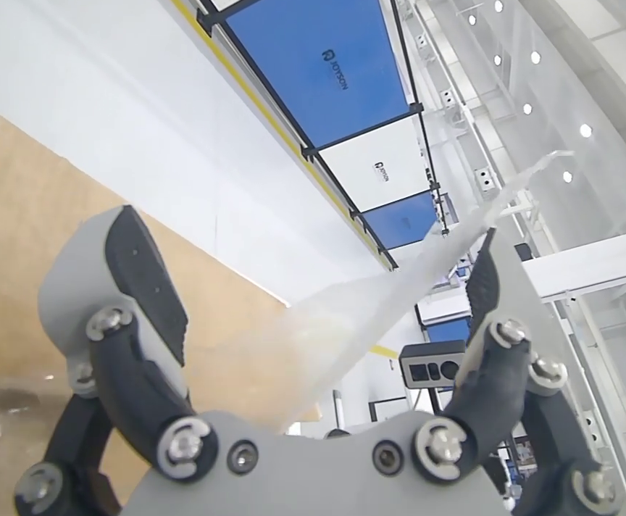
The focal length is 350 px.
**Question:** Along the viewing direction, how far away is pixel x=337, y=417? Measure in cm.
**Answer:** 232.2 cm

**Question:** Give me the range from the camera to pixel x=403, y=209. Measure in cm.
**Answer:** 407.5 cm

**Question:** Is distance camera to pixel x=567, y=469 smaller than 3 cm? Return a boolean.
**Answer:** false

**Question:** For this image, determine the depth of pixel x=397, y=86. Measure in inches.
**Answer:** 100.8 in

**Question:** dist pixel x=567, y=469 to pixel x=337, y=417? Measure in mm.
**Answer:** 2455 mm

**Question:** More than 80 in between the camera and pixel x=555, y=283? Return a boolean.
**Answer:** true

